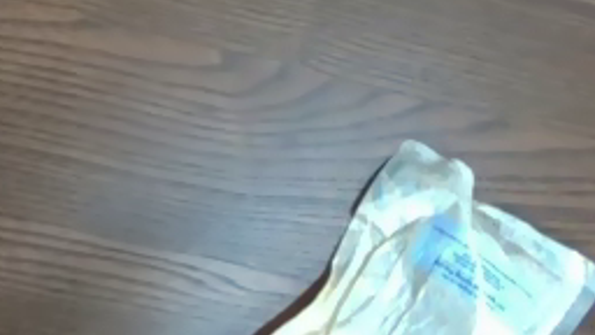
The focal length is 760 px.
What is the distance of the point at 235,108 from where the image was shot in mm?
450

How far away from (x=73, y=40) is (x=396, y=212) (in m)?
0.215

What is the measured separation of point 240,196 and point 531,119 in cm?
19.4

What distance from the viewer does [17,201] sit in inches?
16.31

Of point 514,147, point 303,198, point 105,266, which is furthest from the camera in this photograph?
point 514,147

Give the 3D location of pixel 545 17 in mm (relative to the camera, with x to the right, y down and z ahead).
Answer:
(160, -98, 506)

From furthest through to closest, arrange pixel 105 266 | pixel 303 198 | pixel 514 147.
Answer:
pixel 514 147
pixel 303 198
pixel 105 266

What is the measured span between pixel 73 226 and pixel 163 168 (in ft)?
0.201

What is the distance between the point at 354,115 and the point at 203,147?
95mm

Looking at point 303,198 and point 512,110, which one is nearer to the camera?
point 303,198

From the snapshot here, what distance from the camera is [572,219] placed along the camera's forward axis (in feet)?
1.619

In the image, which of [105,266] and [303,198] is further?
[303,198]

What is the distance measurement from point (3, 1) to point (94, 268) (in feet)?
0.539

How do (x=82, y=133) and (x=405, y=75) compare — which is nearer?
(x=82, y=133)

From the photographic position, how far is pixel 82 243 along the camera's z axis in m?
0.420

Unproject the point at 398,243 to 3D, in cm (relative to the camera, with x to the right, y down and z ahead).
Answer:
(5.7, 4.4, 44.6)

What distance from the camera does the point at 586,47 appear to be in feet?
1.675

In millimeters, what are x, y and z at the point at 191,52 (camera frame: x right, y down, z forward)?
(-64, -69, 448)

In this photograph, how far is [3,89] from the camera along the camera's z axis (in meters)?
0.420

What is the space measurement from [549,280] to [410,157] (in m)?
0.107

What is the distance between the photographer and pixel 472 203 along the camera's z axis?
0.459 metres

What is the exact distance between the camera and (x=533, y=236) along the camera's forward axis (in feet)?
1.531

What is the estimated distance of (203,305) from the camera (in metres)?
0.432
